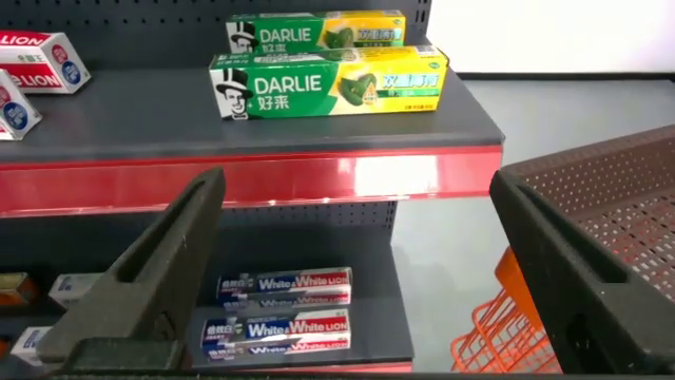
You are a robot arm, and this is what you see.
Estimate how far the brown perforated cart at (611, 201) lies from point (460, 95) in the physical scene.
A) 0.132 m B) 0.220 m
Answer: B)
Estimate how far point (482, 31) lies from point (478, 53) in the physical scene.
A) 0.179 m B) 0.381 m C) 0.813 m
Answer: A)
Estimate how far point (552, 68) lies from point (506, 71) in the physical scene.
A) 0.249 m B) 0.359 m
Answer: B)
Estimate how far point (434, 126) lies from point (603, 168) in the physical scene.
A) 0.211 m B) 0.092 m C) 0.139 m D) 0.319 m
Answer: A)
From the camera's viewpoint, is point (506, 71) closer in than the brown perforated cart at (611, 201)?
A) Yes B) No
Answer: B)
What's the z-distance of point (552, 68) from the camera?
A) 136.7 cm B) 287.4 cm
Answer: B)
